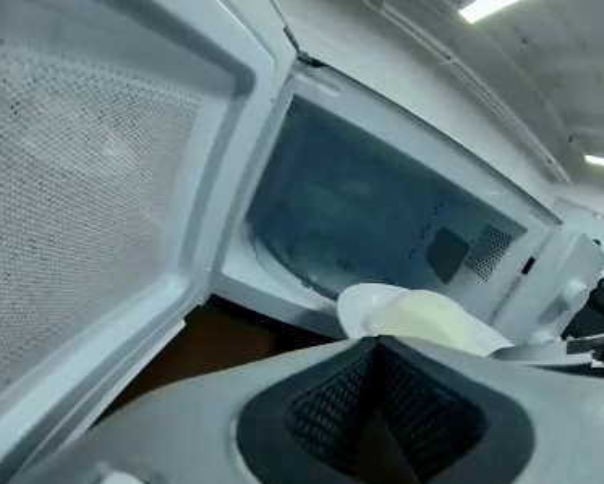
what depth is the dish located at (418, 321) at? 169 mm
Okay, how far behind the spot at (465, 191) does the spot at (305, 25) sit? 2363 mm
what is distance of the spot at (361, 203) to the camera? 480 mm
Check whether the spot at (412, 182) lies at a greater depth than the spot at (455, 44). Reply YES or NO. NO
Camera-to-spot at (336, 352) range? 99 mm
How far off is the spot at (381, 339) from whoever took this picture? 100 mm
